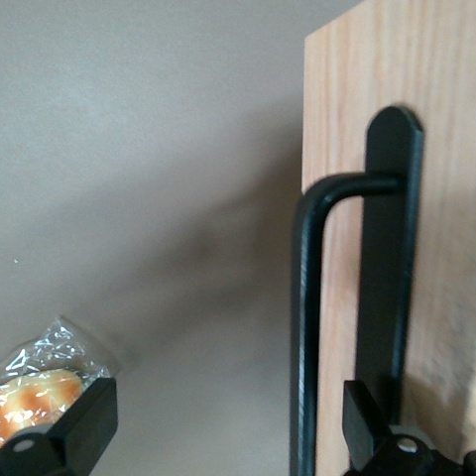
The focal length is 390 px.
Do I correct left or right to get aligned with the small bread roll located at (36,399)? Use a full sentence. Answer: Aligning the TCP with the small bread roll located at (36,399) requires a shift to the left.
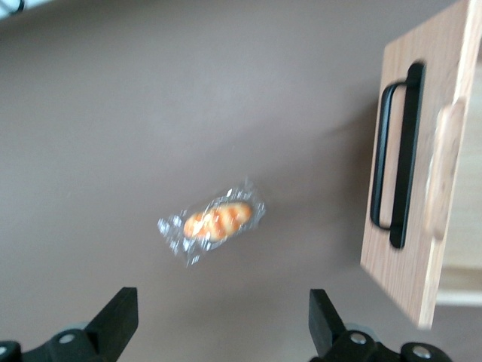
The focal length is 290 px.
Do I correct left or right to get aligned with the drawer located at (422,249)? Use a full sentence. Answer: Aligning the TCP with the drawer located at (422,249) requires a shift to the right.
